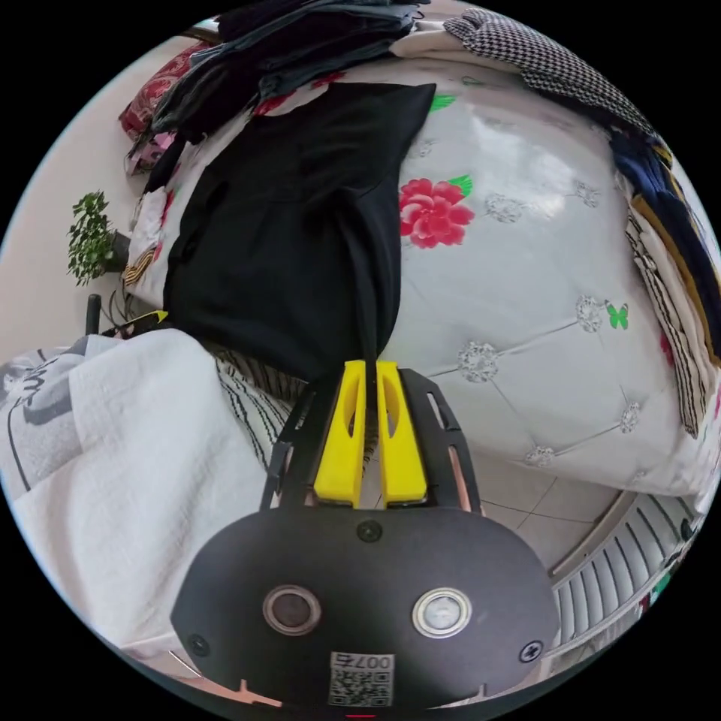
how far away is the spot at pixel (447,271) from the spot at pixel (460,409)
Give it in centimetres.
about 10.6 centimetres
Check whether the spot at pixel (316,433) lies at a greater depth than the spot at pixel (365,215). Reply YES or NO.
NO
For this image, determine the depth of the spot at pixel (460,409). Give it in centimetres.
about 15.0 centimetres
